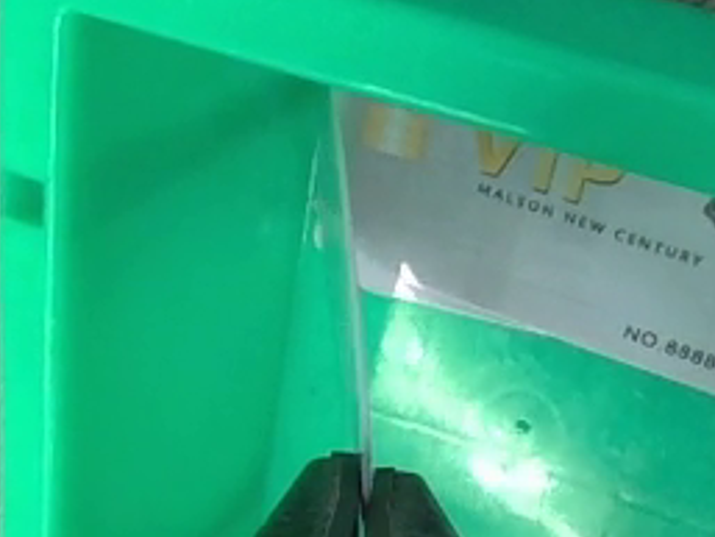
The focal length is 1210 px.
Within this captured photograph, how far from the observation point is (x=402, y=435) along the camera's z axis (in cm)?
22.9

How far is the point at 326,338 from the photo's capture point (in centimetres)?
23.1

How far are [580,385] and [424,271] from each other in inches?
1.34

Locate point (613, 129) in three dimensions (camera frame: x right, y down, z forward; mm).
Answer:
(25, -13, 117)

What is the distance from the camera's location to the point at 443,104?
12.2cm

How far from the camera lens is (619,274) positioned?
198mm

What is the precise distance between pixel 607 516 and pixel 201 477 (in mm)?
75

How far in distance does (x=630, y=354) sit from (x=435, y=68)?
0.096 meters

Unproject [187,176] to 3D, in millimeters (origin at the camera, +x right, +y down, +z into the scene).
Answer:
(-24, -13, 174)

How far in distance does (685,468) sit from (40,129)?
0.417ft

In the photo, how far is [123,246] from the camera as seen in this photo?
0.538 ft

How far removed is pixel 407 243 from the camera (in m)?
0.212

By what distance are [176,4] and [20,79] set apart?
0.024 metres

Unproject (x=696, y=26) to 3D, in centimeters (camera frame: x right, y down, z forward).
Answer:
(4.9, -3.4, 17.4)

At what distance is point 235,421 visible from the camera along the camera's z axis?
0.224 metres

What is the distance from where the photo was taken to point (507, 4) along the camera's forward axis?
16.6 cm

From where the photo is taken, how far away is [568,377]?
21.1 cm

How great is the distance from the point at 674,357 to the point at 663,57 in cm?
6.1
